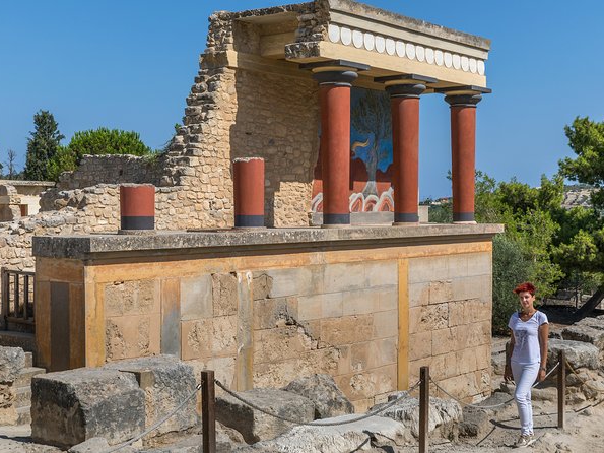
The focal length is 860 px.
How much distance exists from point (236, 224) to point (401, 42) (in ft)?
18.3

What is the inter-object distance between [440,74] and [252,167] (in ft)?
20.1

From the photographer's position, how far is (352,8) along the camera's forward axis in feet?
44.6

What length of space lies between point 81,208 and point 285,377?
4.23 meters

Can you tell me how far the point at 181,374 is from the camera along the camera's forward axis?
8043mm

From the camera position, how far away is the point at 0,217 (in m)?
23.1

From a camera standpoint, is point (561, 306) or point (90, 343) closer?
point (90, 343)

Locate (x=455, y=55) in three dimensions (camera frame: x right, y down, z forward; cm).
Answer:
(286, -319, 1605)

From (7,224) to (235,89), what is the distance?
4.43 m

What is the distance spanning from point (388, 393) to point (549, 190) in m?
19.3

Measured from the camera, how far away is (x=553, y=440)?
935cm

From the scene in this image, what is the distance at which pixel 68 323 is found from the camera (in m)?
8.71

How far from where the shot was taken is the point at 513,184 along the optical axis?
3102 cm

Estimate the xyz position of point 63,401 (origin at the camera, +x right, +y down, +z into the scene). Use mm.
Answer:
(-1940, 1424, 7056)

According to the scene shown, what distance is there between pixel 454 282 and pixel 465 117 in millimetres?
3727

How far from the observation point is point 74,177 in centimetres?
1695

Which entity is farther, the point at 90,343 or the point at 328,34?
the point at 328,34

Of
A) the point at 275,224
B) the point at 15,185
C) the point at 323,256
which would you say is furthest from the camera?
the point at 15,185

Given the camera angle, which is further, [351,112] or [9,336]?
[351,112]

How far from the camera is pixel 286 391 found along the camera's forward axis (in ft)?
30.7

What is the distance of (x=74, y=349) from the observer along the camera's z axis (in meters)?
8.64

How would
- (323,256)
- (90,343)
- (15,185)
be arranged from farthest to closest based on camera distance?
(15,185), (323,256), (90,343)

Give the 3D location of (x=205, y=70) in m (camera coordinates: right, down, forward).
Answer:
(-1.60, -2.59, 14.40)
